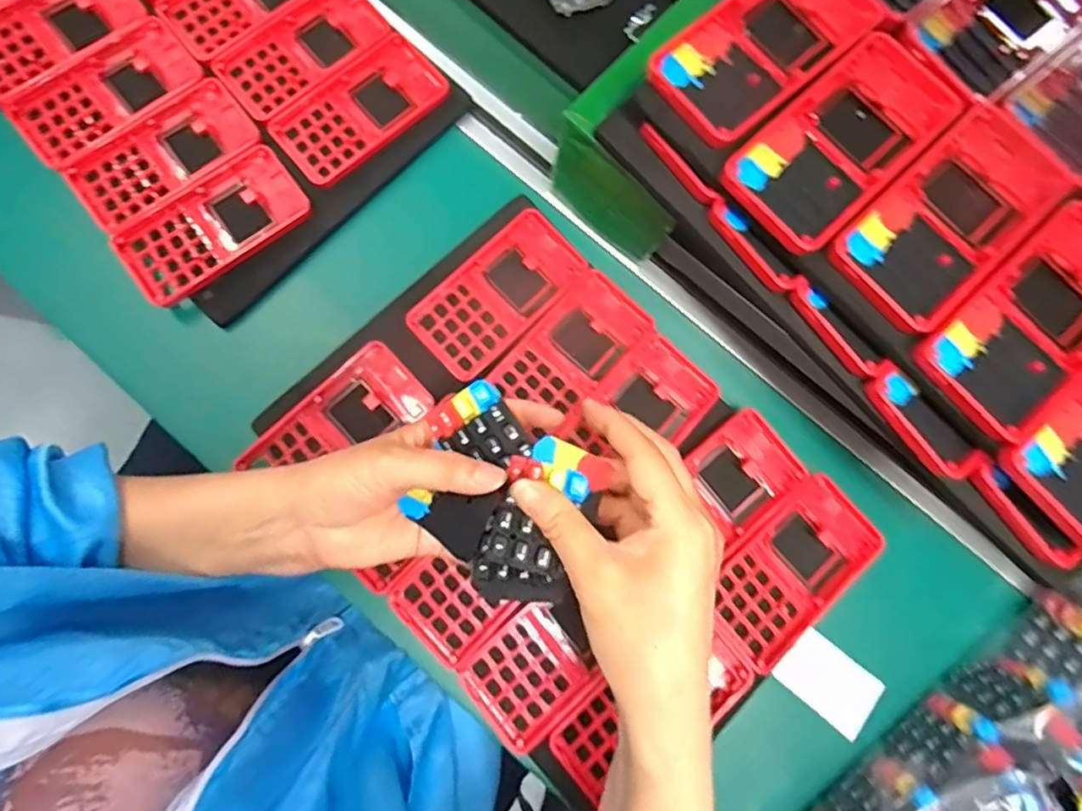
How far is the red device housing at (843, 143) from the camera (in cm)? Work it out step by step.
Edges: (755, 220), (920, 62)
Real size ≈ 12.1 cm
Apparent size = √((920 - 755)² + (220 - 62)²) = 228 px
Focal length ≈ 610 px
Depth = focal length × real size / apparent size = 610 × 12.1 / 228 = 32.4 cm
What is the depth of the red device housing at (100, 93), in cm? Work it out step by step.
Edges: (25, 141), (179, 41)
Real size ≈ 12.9 cm
Apparent size = √((179 - 25)² + (141 - 41)²) = 184 px
Depth = focal length × real size / apparent size = 610 × 12.9 / 184 = 42.8 cm
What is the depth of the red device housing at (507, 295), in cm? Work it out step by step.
Edges: (431, 354), (560, 233)
Real size ≈ 12.1 cm
Apparent size = √((560 - 431)² + (354 - 233)²) = 177 px
Depth = focal length × real size / apparent size = 610 × 12.1 / 177 = 41.7 cm
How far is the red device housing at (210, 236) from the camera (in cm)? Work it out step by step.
Edges: (133, 279), (292, 175)
Real size ≈ 12.8 cm
Apparent size = √((292 - 133)² + (279 - 175)²) = 190 px
Depth = focal length × real size / apparent size = 610 × 12.8 / 190 = 41.1 cm
